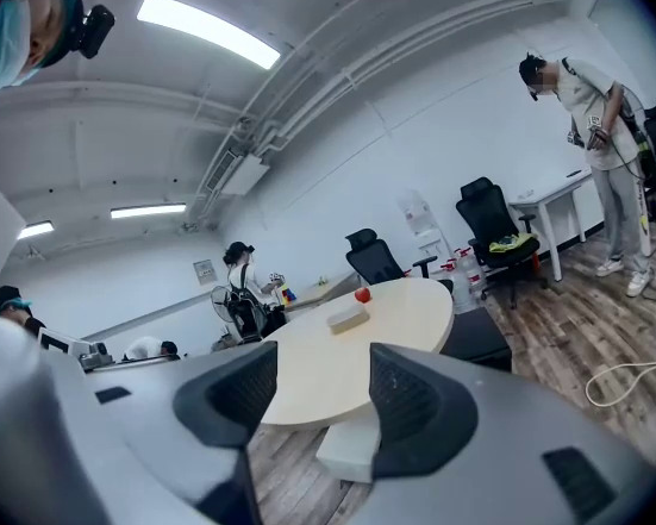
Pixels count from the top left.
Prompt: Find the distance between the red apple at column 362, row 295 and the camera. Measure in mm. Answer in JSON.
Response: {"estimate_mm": 927}

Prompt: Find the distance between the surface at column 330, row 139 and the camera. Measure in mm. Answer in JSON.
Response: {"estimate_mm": 2360}

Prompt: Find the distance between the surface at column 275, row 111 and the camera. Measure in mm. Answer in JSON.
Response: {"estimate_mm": 2036}

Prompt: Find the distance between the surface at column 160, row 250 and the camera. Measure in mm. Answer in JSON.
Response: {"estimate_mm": 3146}

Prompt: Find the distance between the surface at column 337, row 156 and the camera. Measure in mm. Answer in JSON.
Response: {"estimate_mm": 2372}

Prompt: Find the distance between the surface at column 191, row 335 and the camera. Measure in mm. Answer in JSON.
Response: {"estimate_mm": 3192}

